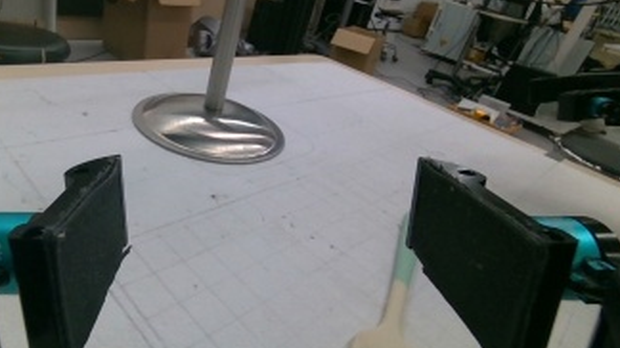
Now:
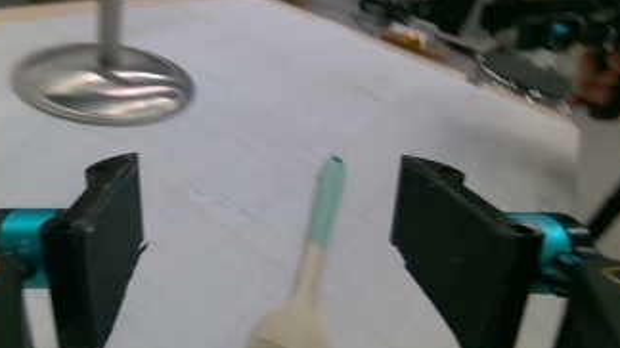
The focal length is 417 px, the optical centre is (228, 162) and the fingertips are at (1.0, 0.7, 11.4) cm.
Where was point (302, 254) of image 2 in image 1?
[388, 289]
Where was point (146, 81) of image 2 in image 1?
[243, 128]
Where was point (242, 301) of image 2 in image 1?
[336, 319]
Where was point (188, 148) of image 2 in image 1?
[281, 188]
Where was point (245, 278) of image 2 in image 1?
[338, 301]
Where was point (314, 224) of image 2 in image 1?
[398, 265]
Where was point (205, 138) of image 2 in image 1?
[295, 181]
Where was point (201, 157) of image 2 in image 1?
[293, 197]
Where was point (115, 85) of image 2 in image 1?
[217, 129]
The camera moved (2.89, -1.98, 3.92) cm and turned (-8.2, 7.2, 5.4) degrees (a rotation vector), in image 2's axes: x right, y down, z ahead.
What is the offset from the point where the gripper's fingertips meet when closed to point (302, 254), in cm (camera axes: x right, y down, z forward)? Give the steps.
Match in image 1: (388, 289)
Lens distortion: small
Without the rotation = (388, 289) rotated by (8.2, -7.2, -5.4) degrees = (334, 210)
Shift in y = 210 - 254 = -44 px
Pixels from centre = 210 - 162 = 48 px
Depth = (focal length × move down - pixels from centre × move ahead) / shift = (417 × (-1.98) - 48 × 3.92) / (-44) = (-825.66 - 188.16) / (-44) = -1013.82 / (-44) = 23.0 cm
Right of the camera = (x - centre x) × depth / focal length = (302 - 228) × 23.0 / 417 = 4.1 cm
Down from the camera = (y - centre y) × depth / focal length = (254 - 162) × 23.0 / 417 = 5.1 cm
Offset = (right, down, depth) - fingertips = (4.1, 5.1, 23.0) - (1.0, 0.7, 11.4) = (3.1, 4.4, 11.6) cm
Between the fingers? no
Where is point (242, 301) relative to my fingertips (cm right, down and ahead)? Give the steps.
Match in image 1: (336, 319)
Lens distortion: small
Without the rotation = (336, 319) rotated by (8.2, -7.2, -5.4) degrees = (289, 243)
Shift in y = 243 - 301 = -58 px
Pixels from centre = 243 - 162 = 81 px
Depth = (focal length × move down - pixels from centre × move ahead) / shift = (417 × (-1.98) - 81 × 3.92) / (-58) = (-825.66 - 317.52) / (-58) = -1143.18 / (-58) = 19.7 cm
Right of the camera = (x - centre x) × depth / focal length = (242 - 228) × 19.7 / 417 = 0.7 cm
Down from the camera = (y - centre y) × depth / focal length = (301 - 162) × 19.7 / 417 = 6.6 cm
Offset = (right, down, depth) - fingertips = (0.7, 6.6, 19.7) - (1.0, 0.7, 11.4) = (-0.3, 5.9, 8.3) cm
Between the fingers? no
